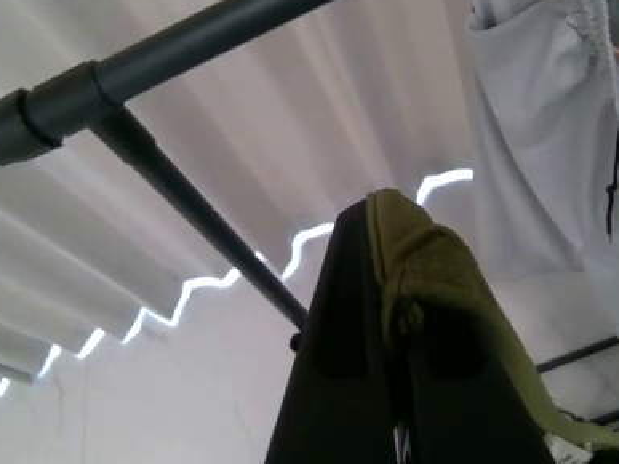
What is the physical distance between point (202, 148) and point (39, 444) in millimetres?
1038

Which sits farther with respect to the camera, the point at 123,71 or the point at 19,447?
the point at 19,447

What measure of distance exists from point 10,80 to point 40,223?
1.288ft

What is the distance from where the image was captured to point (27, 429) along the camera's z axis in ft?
5.197

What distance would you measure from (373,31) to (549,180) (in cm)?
62.2

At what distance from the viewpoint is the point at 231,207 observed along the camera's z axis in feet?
4.439

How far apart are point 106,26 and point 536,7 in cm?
76.3

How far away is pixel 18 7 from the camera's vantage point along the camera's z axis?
33.30 inches

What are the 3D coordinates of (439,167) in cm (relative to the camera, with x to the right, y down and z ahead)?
(37.7, -18.8, 149.0)

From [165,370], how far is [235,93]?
2.785 ft

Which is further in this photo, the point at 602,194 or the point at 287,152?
the point at 287,152

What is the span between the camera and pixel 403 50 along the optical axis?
1.115 metres

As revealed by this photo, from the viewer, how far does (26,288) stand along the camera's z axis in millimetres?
1388

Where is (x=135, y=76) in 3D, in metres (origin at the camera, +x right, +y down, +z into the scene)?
(-0.089, -0.080, 0.269)

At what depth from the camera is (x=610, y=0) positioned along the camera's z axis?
1.238ft

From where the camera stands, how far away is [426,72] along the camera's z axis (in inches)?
46.59

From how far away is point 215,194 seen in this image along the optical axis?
1.301m

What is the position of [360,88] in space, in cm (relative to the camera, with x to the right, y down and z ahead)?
(11.5, -31.9, 115.0)

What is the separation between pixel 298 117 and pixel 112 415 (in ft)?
3.288

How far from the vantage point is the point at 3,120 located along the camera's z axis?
271 millimetres

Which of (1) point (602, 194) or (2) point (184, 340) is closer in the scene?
(1) point (602, 194)

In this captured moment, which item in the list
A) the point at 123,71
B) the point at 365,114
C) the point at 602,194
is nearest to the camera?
the point at 123,71

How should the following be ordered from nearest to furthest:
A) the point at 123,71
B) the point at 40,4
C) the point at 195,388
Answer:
the point at 123,71, the point at 40,4, the point at 195,388
